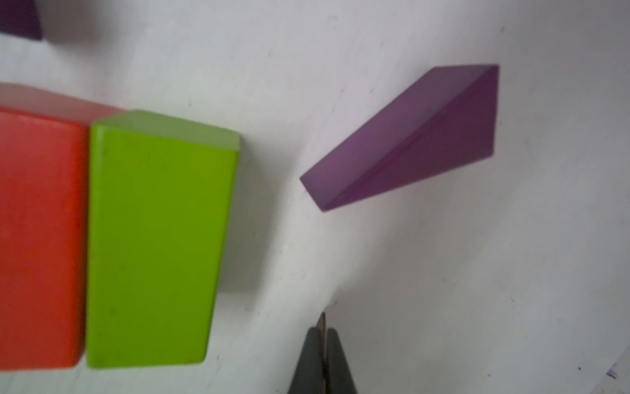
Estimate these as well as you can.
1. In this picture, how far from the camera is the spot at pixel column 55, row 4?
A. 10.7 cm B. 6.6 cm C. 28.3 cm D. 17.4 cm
B.
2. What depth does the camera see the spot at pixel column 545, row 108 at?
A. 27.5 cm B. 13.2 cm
B.
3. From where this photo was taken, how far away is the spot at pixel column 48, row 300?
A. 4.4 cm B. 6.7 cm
B.
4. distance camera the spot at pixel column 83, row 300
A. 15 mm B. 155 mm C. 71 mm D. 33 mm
C.
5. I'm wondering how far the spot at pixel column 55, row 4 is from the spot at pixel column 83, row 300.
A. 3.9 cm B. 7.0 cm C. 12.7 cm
B.
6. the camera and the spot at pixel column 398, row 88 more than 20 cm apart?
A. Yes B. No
B.
